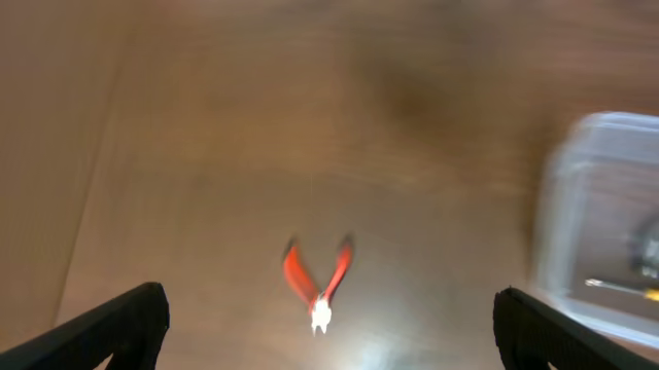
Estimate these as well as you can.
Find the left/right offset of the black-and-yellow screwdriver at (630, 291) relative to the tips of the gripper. right by 31.3 cm
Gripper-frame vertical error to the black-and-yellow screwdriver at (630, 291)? down by 18.1 cm
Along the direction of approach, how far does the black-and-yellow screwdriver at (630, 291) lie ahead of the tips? ~19.3 cm
